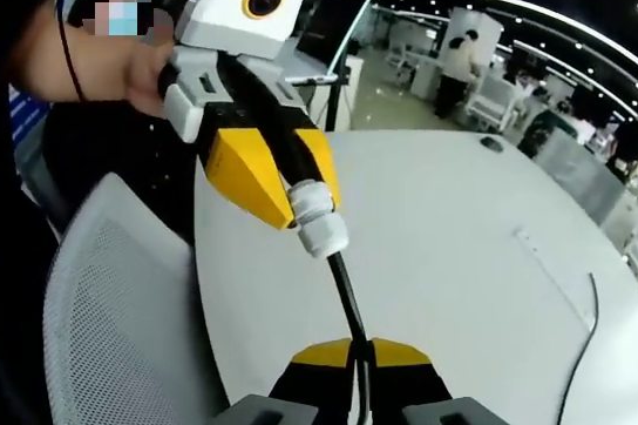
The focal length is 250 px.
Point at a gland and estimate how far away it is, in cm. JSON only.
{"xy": [319, 221], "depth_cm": 9.7}
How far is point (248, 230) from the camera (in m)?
0.343
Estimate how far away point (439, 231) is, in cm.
41.5
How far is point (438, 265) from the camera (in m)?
0.360
